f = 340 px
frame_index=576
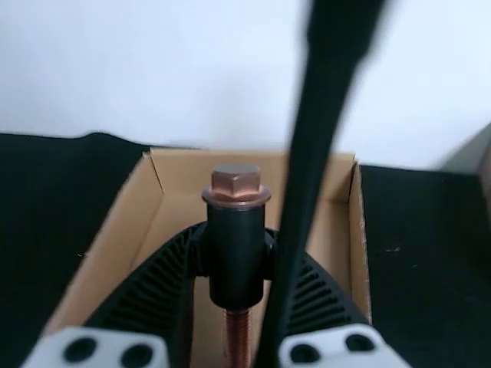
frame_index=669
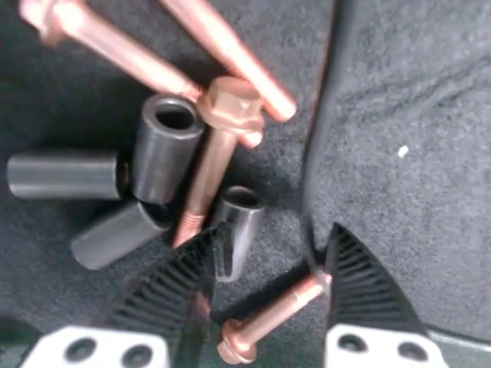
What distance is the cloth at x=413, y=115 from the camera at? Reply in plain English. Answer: I'd say 12.3 centimetres.
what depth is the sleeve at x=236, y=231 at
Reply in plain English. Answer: About 12.9 centimetres.
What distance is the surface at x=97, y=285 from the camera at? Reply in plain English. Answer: I'd estimate 16.3 centimetres.
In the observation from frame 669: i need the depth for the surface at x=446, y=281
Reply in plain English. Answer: 16.2 centimetres.
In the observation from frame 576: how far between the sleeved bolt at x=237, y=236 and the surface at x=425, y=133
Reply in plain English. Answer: About 21.8 centimetres, straight-line.
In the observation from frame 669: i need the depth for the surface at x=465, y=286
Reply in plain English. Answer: The camera is 16.3 centimetres from the surface at x=465, y=286.
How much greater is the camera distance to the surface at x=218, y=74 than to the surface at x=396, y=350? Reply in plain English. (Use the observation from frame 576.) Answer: The surface at x=218, y=74 is farther by 8.1 centimetres.
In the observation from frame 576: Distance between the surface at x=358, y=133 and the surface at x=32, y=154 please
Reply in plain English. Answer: They're about 33.1 centimetres apart.
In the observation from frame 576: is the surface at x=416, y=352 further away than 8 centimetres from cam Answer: Yes.
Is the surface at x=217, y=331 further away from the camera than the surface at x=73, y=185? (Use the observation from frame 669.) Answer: Yes.
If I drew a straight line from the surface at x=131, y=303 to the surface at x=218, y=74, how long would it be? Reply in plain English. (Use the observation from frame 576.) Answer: roughly 21.8 centimetres
